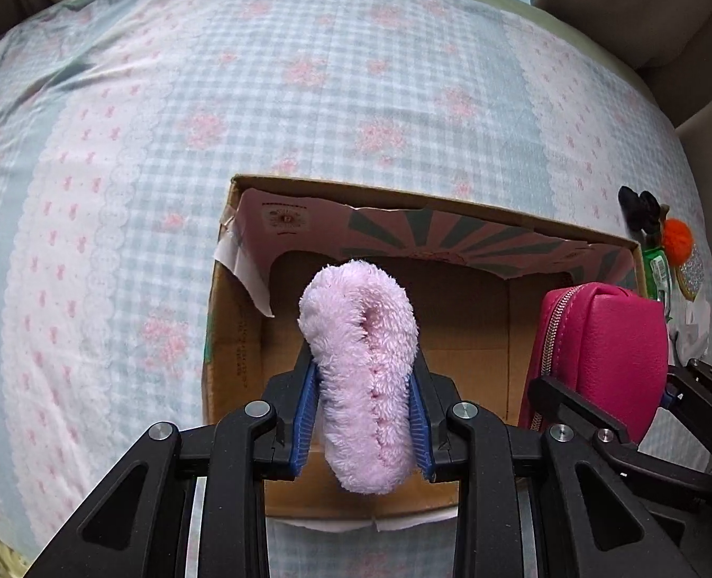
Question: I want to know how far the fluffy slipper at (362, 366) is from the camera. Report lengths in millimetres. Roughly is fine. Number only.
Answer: 91

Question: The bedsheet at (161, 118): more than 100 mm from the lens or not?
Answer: yes

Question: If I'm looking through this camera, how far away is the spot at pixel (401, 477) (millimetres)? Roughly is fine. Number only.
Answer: 90

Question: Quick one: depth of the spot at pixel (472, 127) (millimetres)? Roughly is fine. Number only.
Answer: 289

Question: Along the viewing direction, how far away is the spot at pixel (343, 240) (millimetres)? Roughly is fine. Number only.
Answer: 211

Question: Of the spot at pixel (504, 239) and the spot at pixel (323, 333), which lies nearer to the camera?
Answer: spot at pixel (323, 333)

